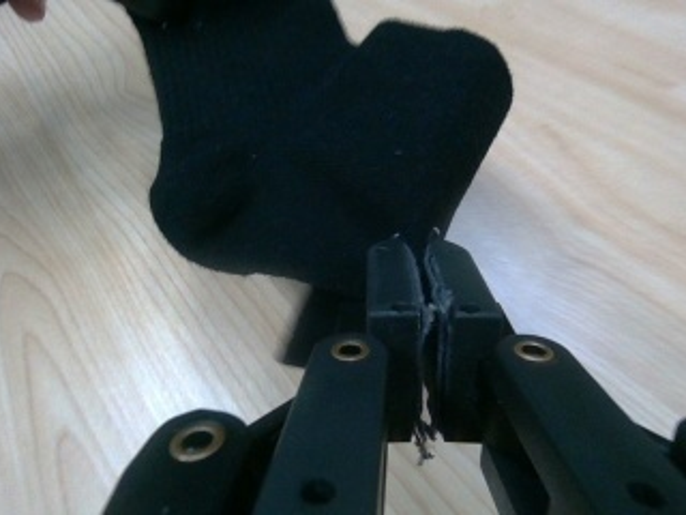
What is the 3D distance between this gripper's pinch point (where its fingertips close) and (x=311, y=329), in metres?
0.06

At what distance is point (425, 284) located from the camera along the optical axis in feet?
0.32

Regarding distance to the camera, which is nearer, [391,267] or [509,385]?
[509,385]

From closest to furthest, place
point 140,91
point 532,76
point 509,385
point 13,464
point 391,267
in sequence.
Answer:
1. point 509,385
2. point 391,267
3. point 13,464
4. point 532,76
5. point 140,91

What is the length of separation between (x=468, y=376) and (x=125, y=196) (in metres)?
0.20

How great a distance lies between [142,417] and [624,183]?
20.1 cm

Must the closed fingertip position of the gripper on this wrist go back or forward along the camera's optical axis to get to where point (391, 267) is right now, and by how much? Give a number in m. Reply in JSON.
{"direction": "back", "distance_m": 0.018}

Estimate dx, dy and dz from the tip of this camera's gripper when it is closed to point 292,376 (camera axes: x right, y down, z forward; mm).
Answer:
(-32, 33, 51)

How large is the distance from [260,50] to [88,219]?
120 millimetres

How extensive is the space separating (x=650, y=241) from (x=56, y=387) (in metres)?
0.23

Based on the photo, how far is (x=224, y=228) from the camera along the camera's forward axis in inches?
5.63

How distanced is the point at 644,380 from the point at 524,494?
100 millimetres

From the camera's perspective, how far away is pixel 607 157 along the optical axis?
18.7 cm

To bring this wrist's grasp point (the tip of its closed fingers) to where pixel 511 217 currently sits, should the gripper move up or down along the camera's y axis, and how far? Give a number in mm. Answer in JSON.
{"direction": "up", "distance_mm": 24}

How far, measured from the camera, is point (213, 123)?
156 millimetres

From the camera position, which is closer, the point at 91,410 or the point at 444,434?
the point at 444,434

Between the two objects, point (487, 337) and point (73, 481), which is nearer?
point (487, 337)

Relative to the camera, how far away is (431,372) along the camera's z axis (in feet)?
0.28

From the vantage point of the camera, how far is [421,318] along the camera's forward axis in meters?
0.08

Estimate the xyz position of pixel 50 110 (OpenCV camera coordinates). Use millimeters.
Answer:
(-172, -87, 282)

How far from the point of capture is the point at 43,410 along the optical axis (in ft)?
0.57

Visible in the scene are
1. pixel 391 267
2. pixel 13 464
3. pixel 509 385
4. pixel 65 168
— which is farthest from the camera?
pixel 65 168

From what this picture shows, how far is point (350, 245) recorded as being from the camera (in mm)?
120

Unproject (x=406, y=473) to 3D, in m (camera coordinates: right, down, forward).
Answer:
(0.019, 0.065, 0.138)

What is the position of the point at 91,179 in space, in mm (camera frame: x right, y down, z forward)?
(-126, -40, 240)

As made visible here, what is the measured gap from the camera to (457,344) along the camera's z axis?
0.08 meters
